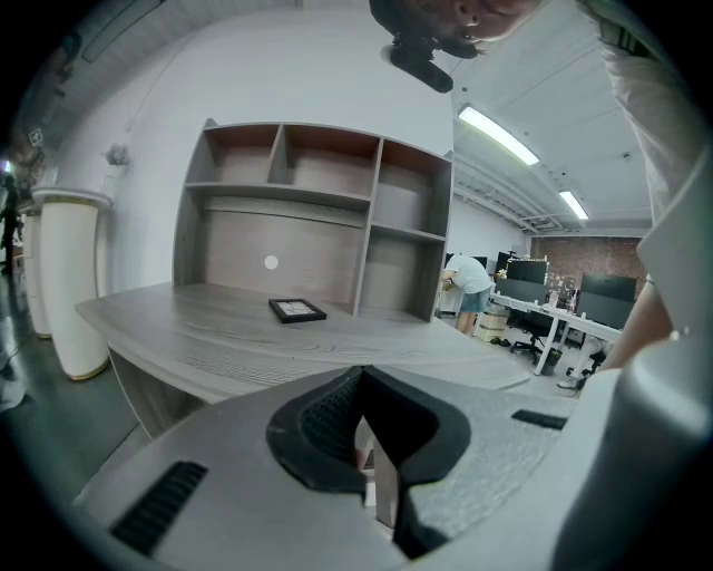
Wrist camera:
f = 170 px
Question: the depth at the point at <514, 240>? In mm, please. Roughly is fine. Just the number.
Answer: 3627

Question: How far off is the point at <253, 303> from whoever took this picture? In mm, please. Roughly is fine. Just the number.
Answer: 432

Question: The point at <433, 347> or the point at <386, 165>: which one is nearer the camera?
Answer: point at <433, 347>

